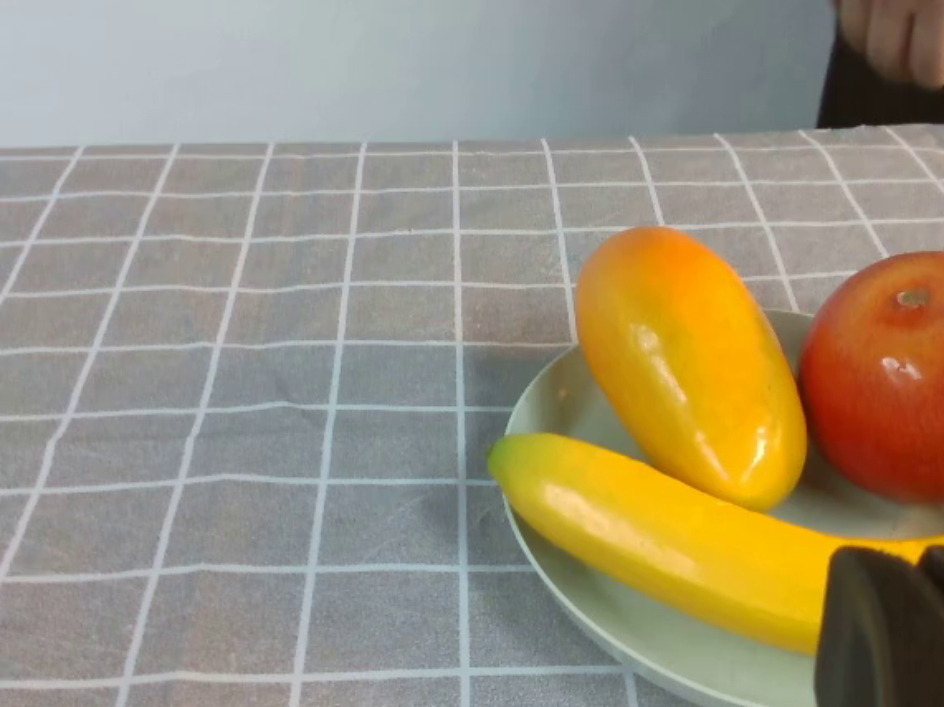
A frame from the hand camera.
Prompt: The apple doesn't move. Which way, right or left, does the orange-yellow pear-shaped fruit seen at (681, 347) need to travel in the image to reach it?
A. left
B. right
Response: B. right

Prompt: Which horizontal direction does the apple take toward the banana in this image, right or left?
A. right
B. left
Response: B. left

Prompt: Which vertical direction in the frame gets the banana over to the apple?
A. up
B. down
Response: A. up

Prompt: Does the orange-yellow pear-shaped fruit seen at (681, 347) span less than 110 mm in width?
A. No
B. Yes
Response: B. Yes

Prompt: To be placed on the banana, does the orange-yellow pear-shaped fruit seen at (681, 347) have to go down or up in the frame?
A. down
B. up
Response: A. down

